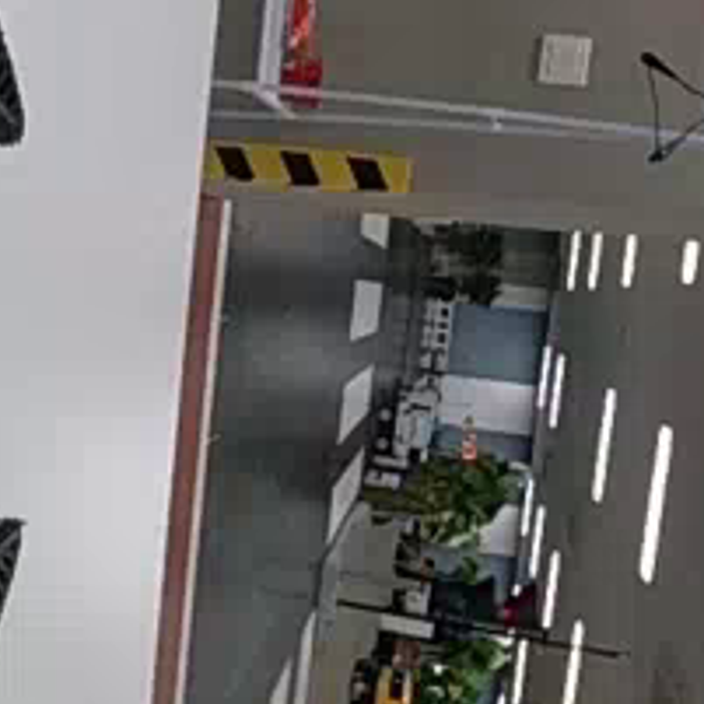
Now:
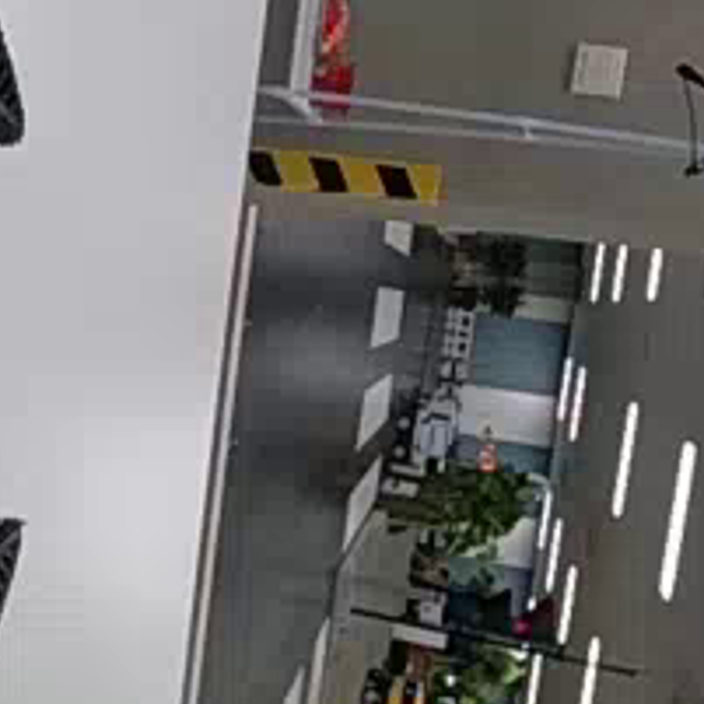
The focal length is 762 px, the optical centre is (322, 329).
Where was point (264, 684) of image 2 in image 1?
[251, 679]
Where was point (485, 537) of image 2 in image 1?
[468, 526]
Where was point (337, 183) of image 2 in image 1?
[309, 177]
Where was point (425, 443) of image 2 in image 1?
[407, 434]
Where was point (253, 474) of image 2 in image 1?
[235, 470]
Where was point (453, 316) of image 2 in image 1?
[432, 308]
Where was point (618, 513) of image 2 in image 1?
[598, 498]
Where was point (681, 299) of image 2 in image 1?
[655, 285]
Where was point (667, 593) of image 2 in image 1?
[647, 576]
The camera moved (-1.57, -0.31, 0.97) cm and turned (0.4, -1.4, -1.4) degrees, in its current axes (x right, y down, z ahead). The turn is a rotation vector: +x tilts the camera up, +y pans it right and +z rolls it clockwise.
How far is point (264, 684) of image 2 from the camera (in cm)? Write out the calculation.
Same point in image 1: (251, 679)
Lens distortion: small
Without the rotation = (251, 679) rotated by (-0.4, 1.4, 1.4) degrees = (261, 683)
Shift in x = 261 − 264 = -3 px, too small to triangulate
Depth ≈ 458.0 cm
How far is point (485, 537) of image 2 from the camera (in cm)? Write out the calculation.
Same point in image 1: (468, 526)
Lens distortion: small
Without the rotation = (468, 526) rotated by (-0.4, 1.4, 1.4) degrees = (483, 536)
Shift in x = 483 − 485 = -2 px, too small to triangulate
Depth ≈ 904.2 cm
